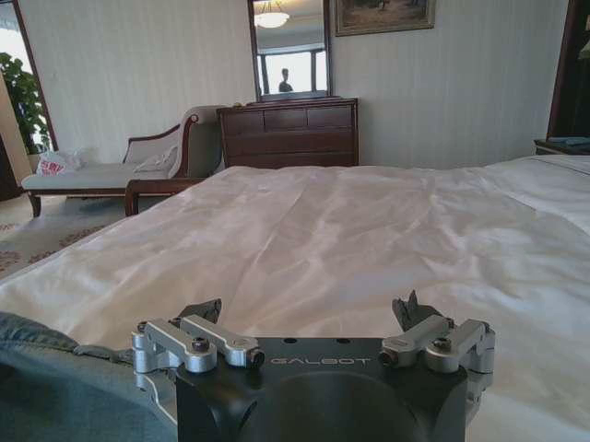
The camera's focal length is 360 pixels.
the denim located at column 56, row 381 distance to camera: 14.4 in
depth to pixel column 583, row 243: 25.0 in
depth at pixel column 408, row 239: 29.1 in
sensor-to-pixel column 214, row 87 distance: 134.5 in
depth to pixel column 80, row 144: 151.1 in
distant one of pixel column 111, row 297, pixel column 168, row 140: pixel column 168, row 140
